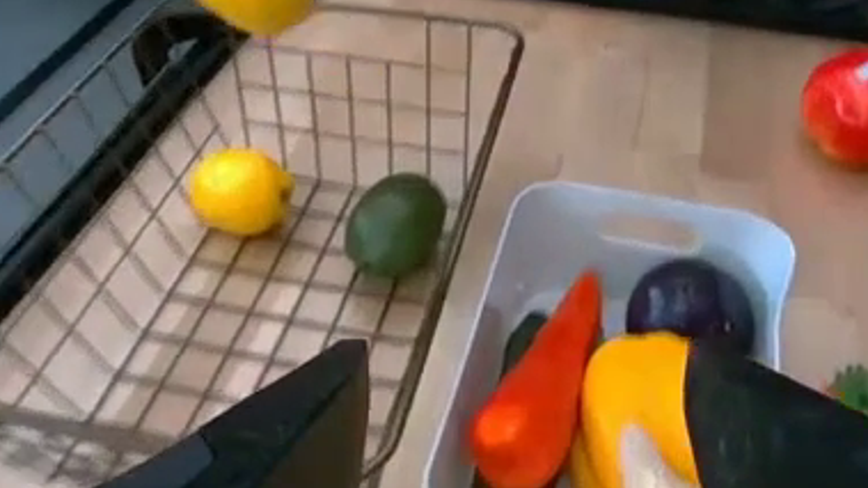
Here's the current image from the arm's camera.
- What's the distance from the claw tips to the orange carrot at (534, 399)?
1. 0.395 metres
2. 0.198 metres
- 2.
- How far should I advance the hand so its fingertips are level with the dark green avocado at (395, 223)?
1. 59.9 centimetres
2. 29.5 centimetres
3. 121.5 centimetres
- 2.
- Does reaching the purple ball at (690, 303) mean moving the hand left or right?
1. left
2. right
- 2.
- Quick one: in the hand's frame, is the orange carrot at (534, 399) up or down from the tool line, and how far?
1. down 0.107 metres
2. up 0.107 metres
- 1.
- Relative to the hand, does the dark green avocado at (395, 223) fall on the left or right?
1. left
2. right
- 1.
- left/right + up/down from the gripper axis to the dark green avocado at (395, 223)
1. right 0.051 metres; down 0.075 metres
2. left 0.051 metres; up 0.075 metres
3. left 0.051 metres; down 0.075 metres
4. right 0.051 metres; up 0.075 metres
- 3.
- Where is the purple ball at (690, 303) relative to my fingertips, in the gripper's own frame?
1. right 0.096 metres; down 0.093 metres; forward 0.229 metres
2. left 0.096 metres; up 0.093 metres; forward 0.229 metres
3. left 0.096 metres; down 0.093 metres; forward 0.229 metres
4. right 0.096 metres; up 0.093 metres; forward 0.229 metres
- 1.
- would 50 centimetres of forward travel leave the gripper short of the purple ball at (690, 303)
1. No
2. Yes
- 1.
